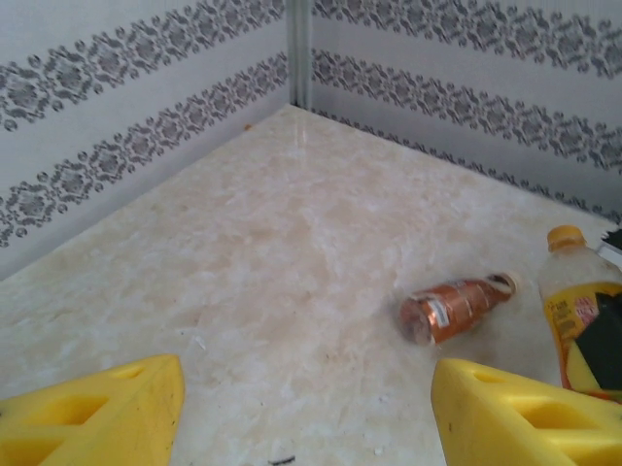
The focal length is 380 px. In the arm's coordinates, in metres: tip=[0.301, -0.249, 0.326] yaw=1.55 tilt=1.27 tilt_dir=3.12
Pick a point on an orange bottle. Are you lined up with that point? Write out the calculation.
Orange bottle: at (575, 291)
Going straight down, the gripper lands: below the picture
Gap right in the picture: about 0.225 m
Gap up in the picture: about 0.156 m
Picture right, in the arm's axes = (cos(yaw), sin(yaw)) = (cos(1.55), sin(1.55)) = (0.021, 1.000)
Picture up, in the arm's axes = (-sin(yaw), cos(yaw)) = (-1.000, 0.021)
Move = gap right * picture right + gap up * picture up = 0.225 * (0.021, 1.000) + 0.156 * (-1.000, 0.021) = (-0.151, 0.228) m
New position = tip + move = (0.301, -0.249) + (-0.151, 0.228) = (0.150, -0.021) m
Distance to move = sqrt((-0.151)^2 + 0.228^2) = 0.273 m
Lined up (within 0.02 m)? 0.273 >= 0.02, so no
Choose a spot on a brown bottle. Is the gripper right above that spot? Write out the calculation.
Brown bottle: at (455, 307)
Going straight down, the gripper lands: below the picture
Gap right in the picture: about 0.157 m
Gap up in the picture: about 0.199 m
Picture right, in the arm's axes = (cos(yaw), sin(yaw)) = (cos(1.55), sin(1.55)) = (0.021, 1.000)
Picture up, in the arm's axes = (-sin(yaw), cos(yaw)) = (-1.000, 0.021)
Move = gap right * picture right + gap up * picture up = 0.157 * (0.021, 1.000) + 0.199 * (-1.000, 0.021) = (-0.196, 0.161) m
New position = tip + move = (0.301, -0.249) + (-0.196, 0.161) = (0.105, -0.088) m
Distance to move = sqrt((-0.196)^2 + 0.161^2) = 0.254 m
Lined up (within 0.02 m)? 0.254 >= 0.02, so no
